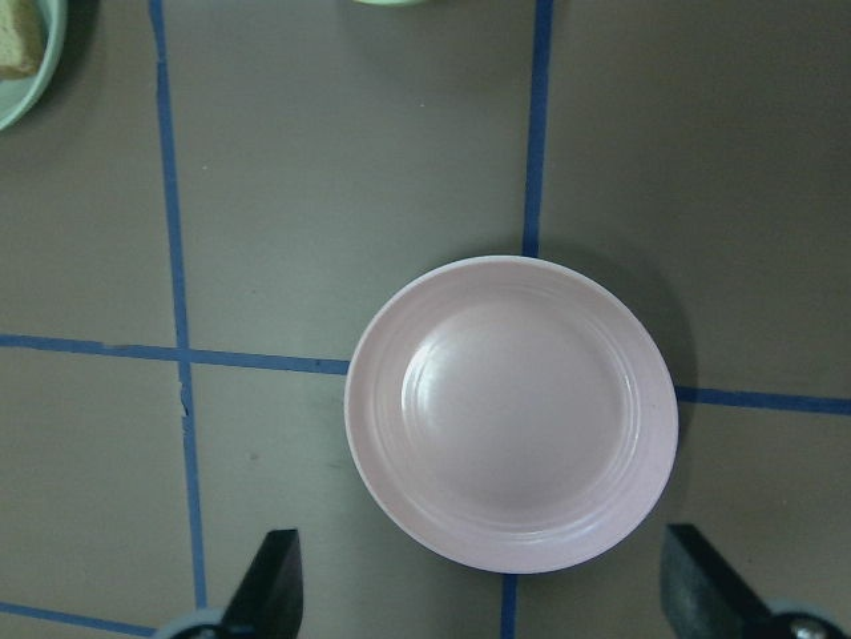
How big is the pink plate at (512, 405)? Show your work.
True span ≈ 20.3 cm
Edges: (346, 414), (676, 414)
Apparent span = 676 − 346 = 330 px
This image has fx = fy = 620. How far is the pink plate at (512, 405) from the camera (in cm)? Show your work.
Depth = focal length × true span ÷ apparent span = 620 × 20.3 ÷ 330 = 38.1 cm
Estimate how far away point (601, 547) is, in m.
0.386
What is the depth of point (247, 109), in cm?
40.1
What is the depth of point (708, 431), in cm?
39.2
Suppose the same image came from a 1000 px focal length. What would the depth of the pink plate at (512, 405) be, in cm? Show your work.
Depth = focal length × true span ÷ apparent span = 1000 × 20.3 ÷ 330 = 61.5 cm
